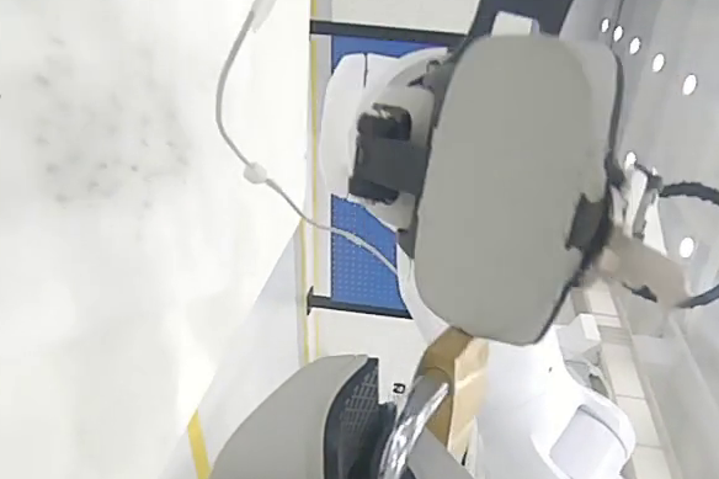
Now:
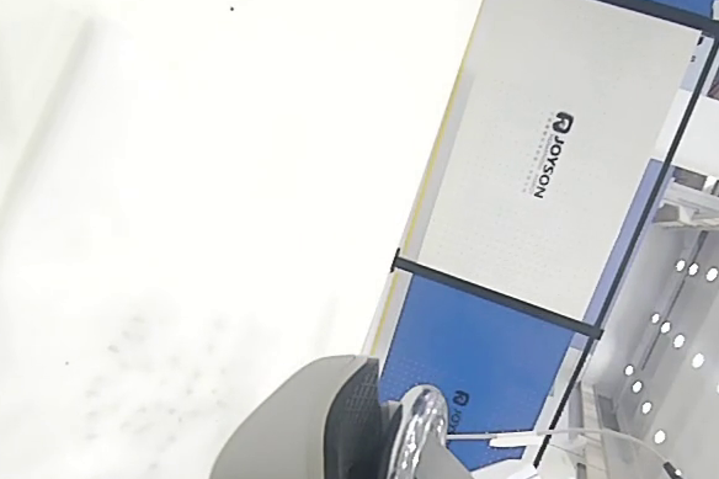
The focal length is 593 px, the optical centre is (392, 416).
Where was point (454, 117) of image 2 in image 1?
out of view
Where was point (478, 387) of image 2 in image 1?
hidden
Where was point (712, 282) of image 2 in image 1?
out of view
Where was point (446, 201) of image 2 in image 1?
out of view
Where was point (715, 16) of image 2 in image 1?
out of view
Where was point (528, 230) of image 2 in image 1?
out of view
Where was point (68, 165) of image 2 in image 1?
out of view
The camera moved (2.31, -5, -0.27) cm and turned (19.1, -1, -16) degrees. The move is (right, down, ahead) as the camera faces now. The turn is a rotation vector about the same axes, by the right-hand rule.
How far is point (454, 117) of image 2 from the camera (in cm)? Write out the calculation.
Match in image 1: out of view, so can't triangulate
Depth by eye: about 284.5 cm
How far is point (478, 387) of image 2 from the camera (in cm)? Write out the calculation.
Match in image 1: hidden, so can't triangulate
Depth by eye: about 323.5 cm
